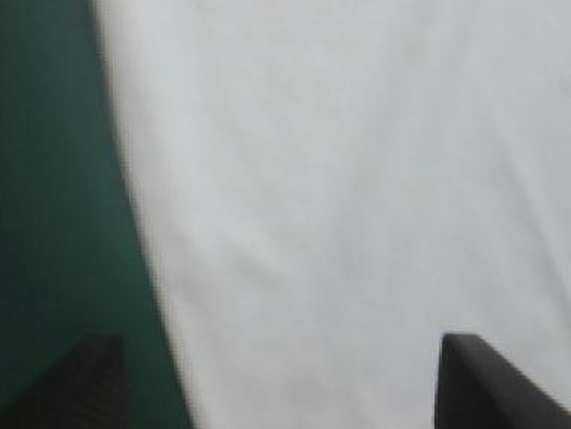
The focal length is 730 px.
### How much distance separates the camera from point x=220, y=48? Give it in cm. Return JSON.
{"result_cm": 26.7}

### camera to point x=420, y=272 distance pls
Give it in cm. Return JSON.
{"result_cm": 28.6}

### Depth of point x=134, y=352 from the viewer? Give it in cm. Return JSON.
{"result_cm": 26.0}

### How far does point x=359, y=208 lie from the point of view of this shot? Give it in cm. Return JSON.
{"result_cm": 28.0}

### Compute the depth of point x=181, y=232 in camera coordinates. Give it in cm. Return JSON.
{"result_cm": 26.4}

